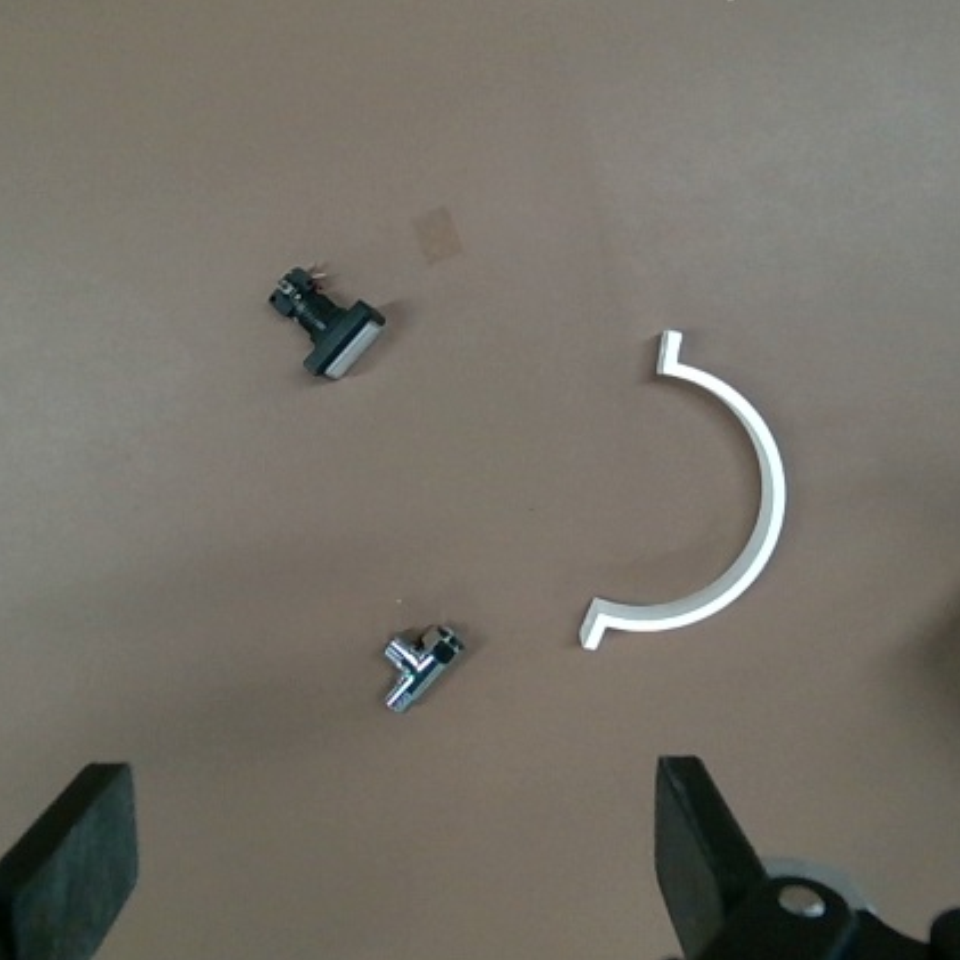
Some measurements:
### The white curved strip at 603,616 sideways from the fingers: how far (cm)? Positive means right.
9.7

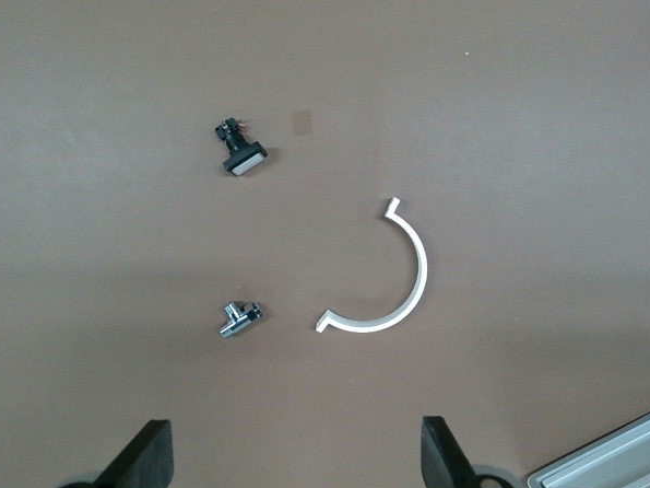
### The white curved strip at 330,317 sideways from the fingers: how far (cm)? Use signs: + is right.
1.6

